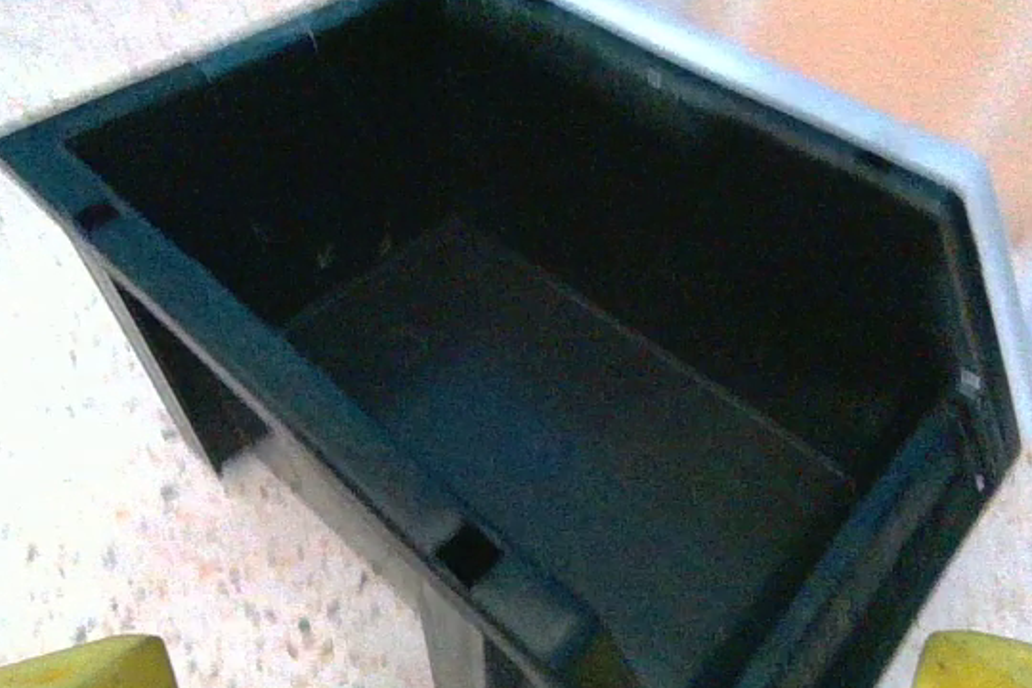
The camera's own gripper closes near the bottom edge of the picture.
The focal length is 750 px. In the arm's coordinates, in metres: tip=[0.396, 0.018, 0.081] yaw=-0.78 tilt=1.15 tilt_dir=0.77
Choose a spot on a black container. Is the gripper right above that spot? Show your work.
Black container: at (639, 348)
Where the gripper would land: (541, 673)
Offset right in the picture ≈ 0.032 m
Offset up in the picture ≈ 0.114 m
Picture right, in the arm's axes = (cos(yaw), sin(yaw)) = (cos(-0.78), sin(-0.78)) = (0.711, -0.703)
Picture up, in the arm's axes = (-sin(yaw), cos(yaw)) = (0.703, 0.711)
Move = offset right × picture right + offset up × picture up = 0.032 × (0.711, -0.703) + 0.114 × (0.703, 0.711) = (0.103, 0.059) m
Goal = tip + move = (0.396, 0.018) + (0.103, 0.059) = (0.499, 0.077) m
Distance to move = √(0.103² + 0.059²) = 0.119 m
Lined up (within 0.02 m)? 0.119 ≥ 0.02, so no
